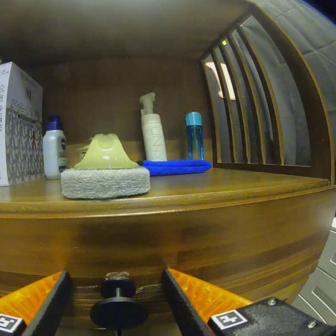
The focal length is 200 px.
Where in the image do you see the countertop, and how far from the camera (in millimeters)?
[237,188], 186 millimeters

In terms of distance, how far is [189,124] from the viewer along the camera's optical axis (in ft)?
1.41

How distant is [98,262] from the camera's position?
13.1 centimetres

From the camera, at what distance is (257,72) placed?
325 mm

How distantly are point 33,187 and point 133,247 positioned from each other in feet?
0.54

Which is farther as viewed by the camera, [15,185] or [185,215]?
[15,185]

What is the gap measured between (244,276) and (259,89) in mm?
345

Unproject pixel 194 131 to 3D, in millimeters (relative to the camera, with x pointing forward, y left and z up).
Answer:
(432, -60, 90)

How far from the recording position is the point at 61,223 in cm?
12.5

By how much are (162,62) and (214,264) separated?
57.0cm

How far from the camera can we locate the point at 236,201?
167 mm

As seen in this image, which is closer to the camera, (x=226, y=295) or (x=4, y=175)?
(x=226, y=295)

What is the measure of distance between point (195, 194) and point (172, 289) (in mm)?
86

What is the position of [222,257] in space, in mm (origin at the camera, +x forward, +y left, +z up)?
(160, -54, -87)

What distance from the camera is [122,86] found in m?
0.49

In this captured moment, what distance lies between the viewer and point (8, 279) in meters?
0.11

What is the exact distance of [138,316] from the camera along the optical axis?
95mm

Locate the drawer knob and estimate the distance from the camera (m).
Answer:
(117, 310), 0.093 m
